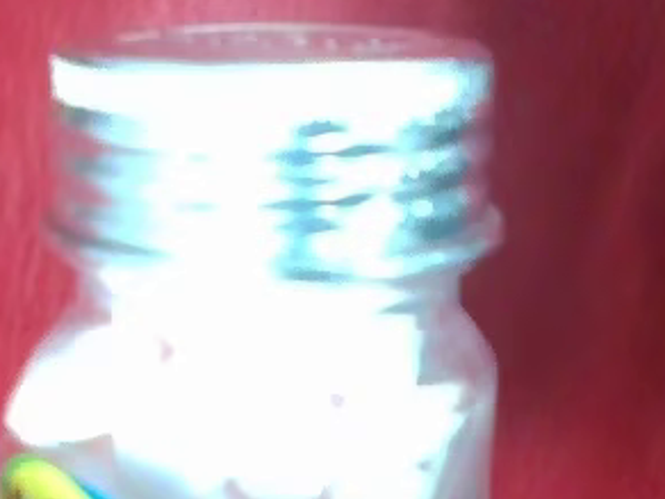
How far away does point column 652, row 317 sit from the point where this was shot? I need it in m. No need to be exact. 0.24 m.
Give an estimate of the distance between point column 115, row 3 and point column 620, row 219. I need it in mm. 90 mm.
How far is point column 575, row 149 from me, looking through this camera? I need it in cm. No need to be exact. 23 cm.
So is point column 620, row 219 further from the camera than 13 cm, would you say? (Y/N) Y.
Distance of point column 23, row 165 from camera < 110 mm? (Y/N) N.
